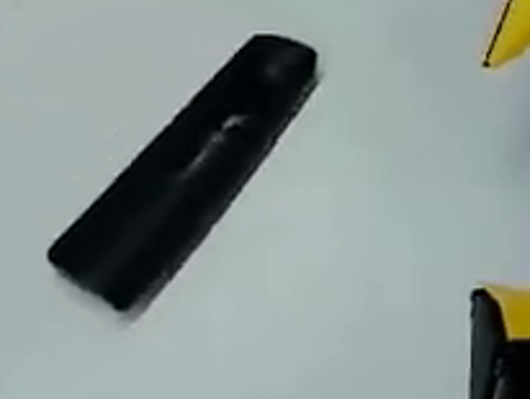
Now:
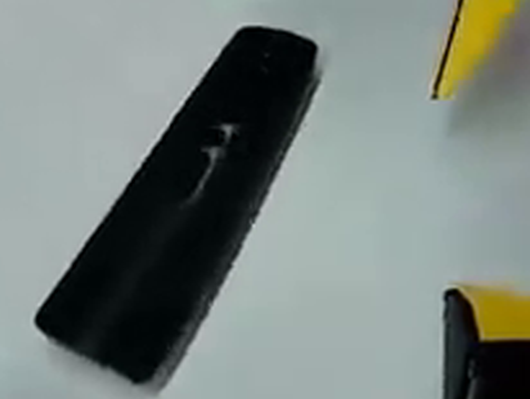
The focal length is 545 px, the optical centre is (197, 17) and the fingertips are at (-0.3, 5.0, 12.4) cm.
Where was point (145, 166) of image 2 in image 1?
[156, 145]
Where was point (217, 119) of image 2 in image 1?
[225, 112]
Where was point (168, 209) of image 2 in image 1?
[170, 181]
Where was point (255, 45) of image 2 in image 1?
[269, 51]
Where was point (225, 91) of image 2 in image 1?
[232, 92]
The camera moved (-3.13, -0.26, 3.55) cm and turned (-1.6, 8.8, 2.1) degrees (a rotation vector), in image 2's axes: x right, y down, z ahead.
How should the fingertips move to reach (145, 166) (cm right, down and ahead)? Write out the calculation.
Match in image 1: (156, 145)
Lens distortion: small
Without the rotation = (156, 145) rotated by (1.6, -8.8, -2.1) degrees = (75, 135)
Shift in x = 75 - 145 = -70 px
Pixels from centre = 75 - 197 = -122 px
Depth = (focal length * move right - pixels from centre * move ahead) / shift = (545 * (-3.13) - (-122) * 3.55) / (-70) = (-1705.85 - (-433.1)) / (-70) = -1272.75 / (-70) = 18.2 cm
Right of the camera = (x - centre x) * depth / focal length = (145 - 197) * 18.2 / 545 = -1.7 cm
Down from the camera = (y - centre y) * depth / focal length = (166 - 17) * 18.2 / 545 = 5.0 cm
From the fingertips = (right, down, depth) - fingertips = (-1.7, 5.0, 18.2) - (-0.3, 5.0, 12.4) = (-1.4, 0.0, 5.8) cm
Is that point where the fingertips would close? no
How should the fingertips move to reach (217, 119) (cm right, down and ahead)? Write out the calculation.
Match in image 1: (225, 112)
Lens distortion: small
Without the rotation = (225, 112) rotated by (1.6, -8.8, -2.1) degrees = (144, 97)
Shift in x = 144 - 217 = -73 px
Pixels from centre = 144 - 197 = -53 px
Depth = (focal length * move right - pixels from centre * move ahead) / shift = (545 * (-3.13) - (-53) * 3.55) / (-73) = (-1705.85 - (-188.15)) / (-73) = -1517.7 / (-73) = 20.8 cm
Right of the camera = (x - centre x) * depth / focal length = (217 - 197) * 20.8 / 545 = 0.8 cm
Down from the camera = (y - centre y) * depth / focal length = (119 - 17) * 20.8 / 545 = 3.9 cm
From the fingertips = (right, down, depth) - fingertips = (0.8, 3.9, 20.8) - (-0.3, 5.0, 12.4) = (1.1, -1.1, 8.4) cm
Is that point where the fingertips would close? no
